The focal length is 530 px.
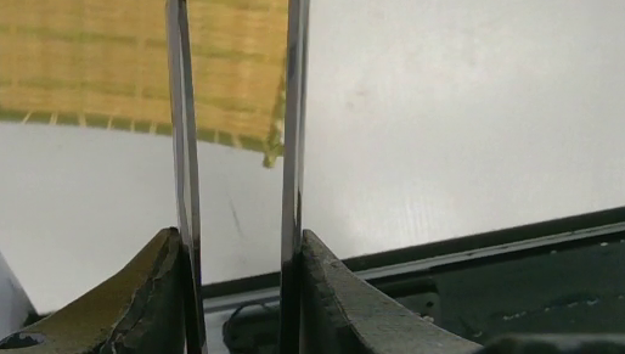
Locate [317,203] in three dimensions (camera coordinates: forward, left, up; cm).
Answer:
(42.3, -0.3, -2.1)

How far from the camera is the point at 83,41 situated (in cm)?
33.2

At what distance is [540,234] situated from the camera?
1.514ft

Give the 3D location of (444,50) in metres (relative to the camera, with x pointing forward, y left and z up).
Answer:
(0.368, -0.087, 0.085)

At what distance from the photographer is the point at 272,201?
1.373 feet

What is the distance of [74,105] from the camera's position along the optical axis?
1.143 ft

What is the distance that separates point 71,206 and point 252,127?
16.8 cm

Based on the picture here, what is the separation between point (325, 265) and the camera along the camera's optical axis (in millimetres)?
113

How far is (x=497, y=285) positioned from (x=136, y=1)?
0.381 m

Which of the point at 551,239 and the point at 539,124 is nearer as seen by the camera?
the point at 539,124

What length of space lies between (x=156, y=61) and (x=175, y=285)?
0.260 meters

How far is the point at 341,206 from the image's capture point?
42.7 cm

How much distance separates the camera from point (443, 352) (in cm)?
6.7

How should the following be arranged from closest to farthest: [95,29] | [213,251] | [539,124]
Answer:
[95,29], [539,124], [213,251]

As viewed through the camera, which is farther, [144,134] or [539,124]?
[539,124]

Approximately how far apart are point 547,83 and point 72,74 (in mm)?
328

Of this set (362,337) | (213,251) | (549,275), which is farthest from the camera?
(549,275)

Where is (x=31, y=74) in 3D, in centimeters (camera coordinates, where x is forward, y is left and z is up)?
(33.4, 18.9, 6.9)

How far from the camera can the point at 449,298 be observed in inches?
19.33

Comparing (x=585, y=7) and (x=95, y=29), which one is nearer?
(x=95, y=29)

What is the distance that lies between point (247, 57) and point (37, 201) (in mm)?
209

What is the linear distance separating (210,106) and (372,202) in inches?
5.97

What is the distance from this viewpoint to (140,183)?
1.310 ft
